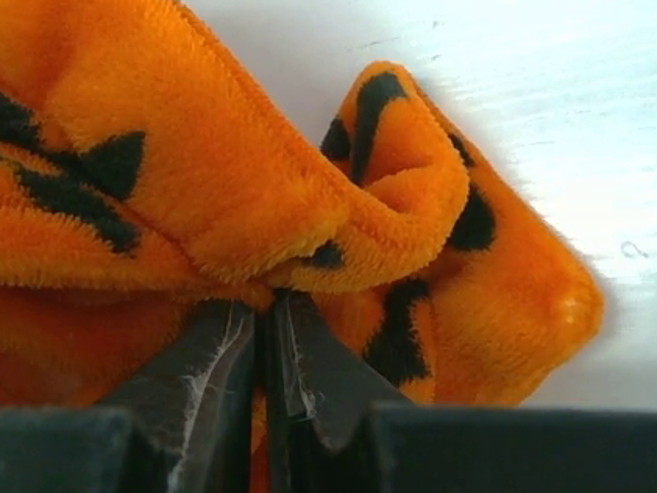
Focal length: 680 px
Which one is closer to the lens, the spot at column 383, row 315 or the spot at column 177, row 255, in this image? the spot at column 177, row 255
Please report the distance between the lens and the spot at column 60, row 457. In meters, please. roughly 0.034 meters
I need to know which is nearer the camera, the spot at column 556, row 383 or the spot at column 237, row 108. the spot at column 237, row 108
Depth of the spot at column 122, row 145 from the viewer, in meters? roughly 0.130 meters
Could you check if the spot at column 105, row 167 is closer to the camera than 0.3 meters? yes
